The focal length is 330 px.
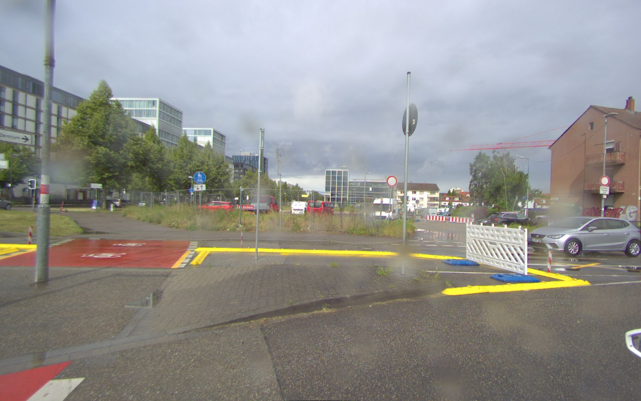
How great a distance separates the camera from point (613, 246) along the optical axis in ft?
40.5

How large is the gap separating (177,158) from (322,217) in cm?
4768

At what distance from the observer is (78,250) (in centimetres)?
813

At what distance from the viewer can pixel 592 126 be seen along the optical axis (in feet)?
119

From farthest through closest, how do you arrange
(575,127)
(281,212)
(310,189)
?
(575,127)
(281,212)
(310,189)

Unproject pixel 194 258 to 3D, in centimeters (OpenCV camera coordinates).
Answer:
(-293, 121, 747)

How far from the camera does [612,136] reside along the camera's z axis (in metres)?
34.3

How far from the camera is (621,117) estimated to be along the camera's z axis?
34338 mm

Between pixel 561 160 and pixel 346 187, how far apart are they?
35.4m

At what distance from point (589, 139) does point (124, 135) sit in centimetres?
5306

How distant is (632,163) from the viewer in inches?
1281

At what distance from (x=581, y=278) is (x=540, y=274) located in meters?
0.78

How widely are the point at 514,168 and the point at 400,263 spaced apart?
6712 centimetres

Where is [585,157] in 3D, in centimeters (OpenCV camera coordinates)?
(2855, -474, 3580)

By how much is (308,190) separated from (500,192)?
54.9 meters

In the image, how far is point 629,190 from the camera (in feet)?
107

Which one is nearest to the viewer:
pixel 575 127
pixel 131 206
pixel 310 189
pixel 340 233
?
pixel 340 233

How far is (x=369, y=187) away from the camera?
58.1 feet

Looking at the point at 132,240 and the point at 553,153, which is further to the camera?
the point at 553,153

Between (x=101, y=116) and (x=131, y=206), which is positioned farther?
(x=101, y=116)

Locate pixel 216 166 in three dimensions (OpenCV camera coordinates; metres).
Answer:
(-22.03, -7.32, 68.24)

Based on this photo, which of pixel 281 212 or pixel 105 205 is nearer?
pixel 281 212

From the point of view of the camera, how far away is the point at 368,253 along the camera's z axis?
10315mm
